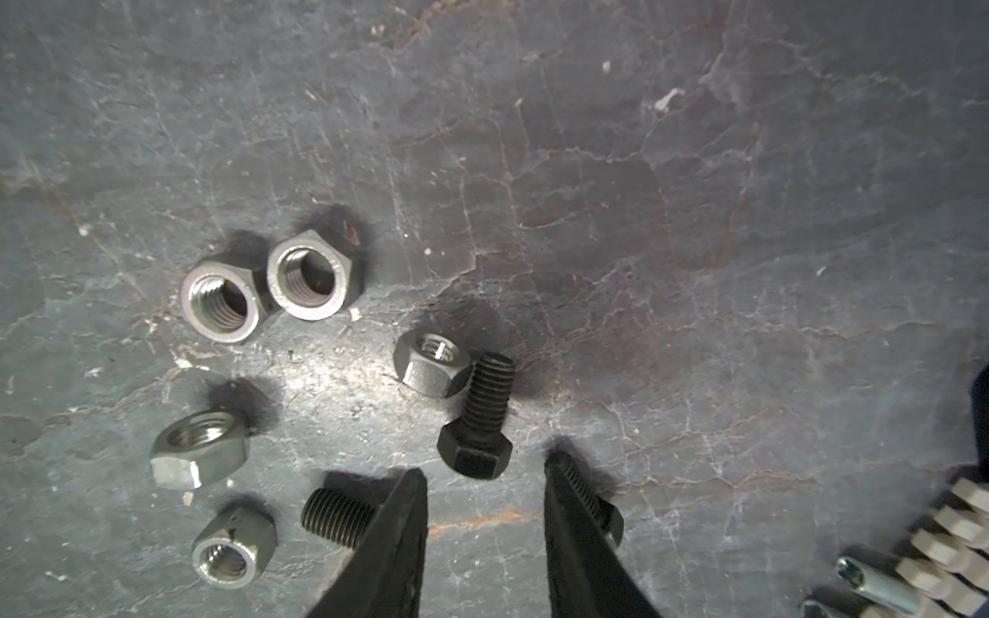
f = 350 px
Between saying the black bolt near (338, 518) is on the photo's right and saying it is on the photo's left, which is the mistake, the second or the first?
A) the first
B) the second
A) the first
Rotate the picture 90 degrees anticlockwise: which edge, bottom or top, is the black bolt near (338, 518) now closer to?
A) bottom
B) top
A) bottom
